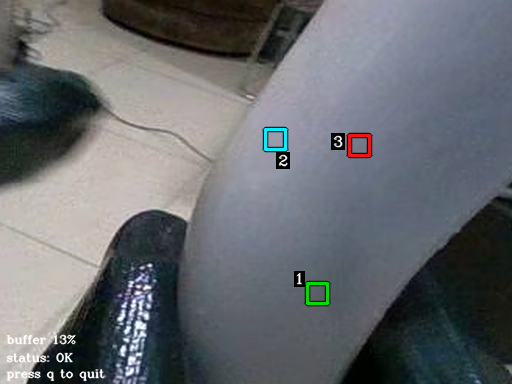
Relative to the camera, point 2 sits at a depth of 6.1 cm.
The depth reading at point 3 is 5.8 cm.
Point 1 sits 6.2 cm from the camera.
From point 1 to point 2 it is 1.5 cm.
